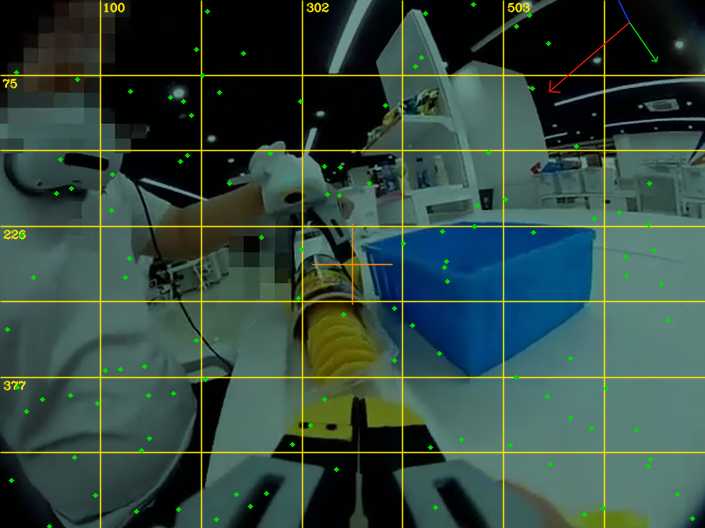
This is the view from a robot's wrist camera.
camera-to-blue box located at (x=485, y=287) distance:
5 in
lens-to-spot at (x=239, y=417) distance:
6 in
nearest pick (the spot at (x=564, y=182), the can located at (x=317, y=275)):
the can located at (x=317, y=275)
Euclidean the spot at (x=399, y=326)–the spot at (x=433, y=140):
53 in
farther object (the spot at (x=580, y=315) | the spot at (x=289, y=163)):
the spot at (x=289, y=163)
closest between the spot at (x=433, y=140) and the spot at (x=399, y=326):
the spot at (x=399, y=326)
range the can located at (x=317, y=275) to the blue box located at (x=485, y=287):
6 in
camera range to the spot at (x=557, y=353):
5 in
